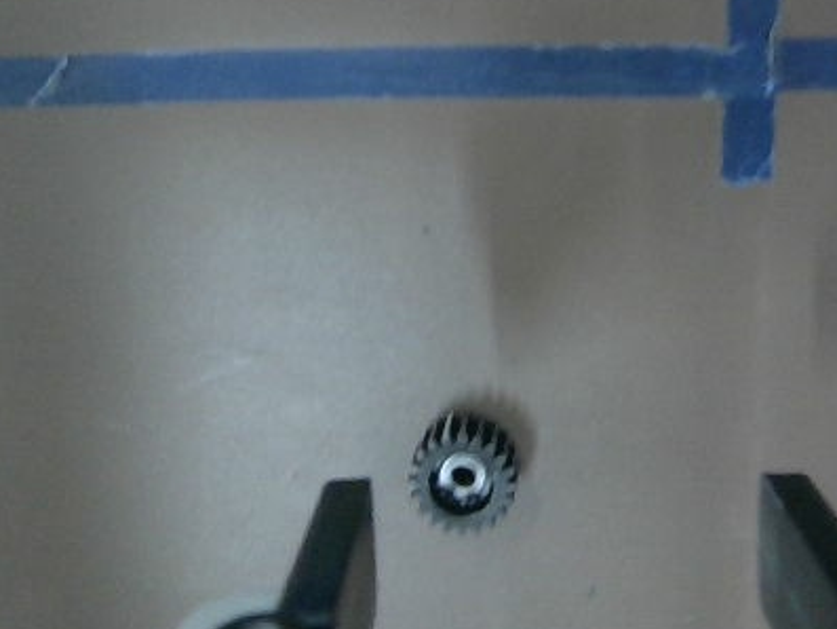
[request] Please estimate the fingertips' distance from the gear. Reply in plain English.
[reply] The Euclidean distance from the gripper fingertips to the gear is 2 inches.
